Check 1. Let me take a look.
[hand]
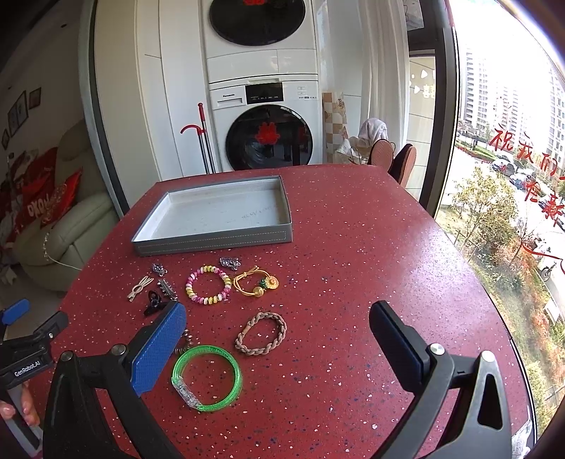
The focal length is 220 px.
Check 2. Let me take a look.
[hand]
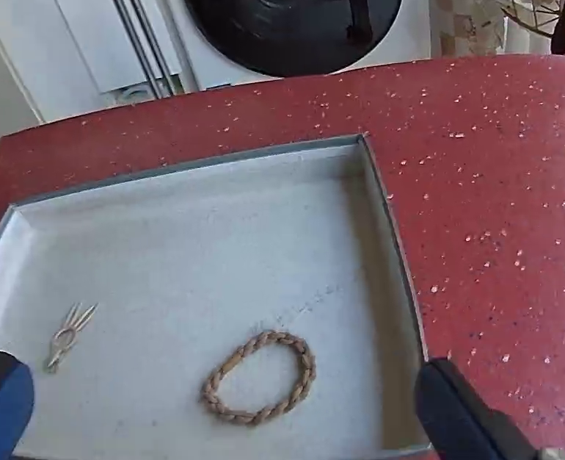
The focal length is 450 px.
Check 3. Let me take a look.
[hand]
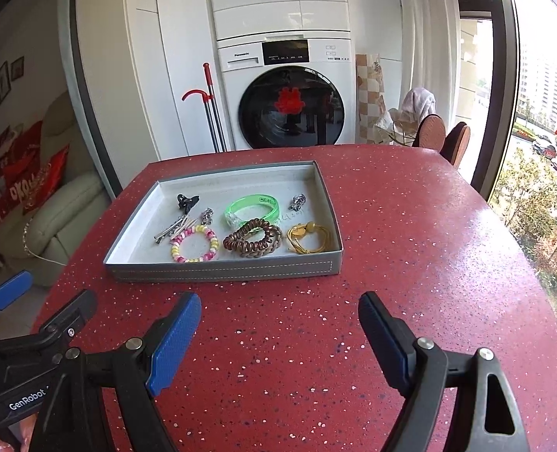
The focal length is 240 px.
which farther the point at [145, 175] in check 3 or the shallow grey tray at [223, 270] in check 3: the point at [145, 175] in check 3
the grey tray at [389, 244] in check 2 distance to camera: 254 millimeters
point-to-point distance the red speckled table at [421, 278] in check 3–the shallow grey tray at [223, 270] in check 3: 218 millimeters
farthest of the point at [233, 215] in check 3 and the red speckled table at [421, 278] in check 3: the point at [233, 215] in check 3
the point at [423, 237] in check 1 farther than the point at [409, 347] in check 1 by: 272 millimeters
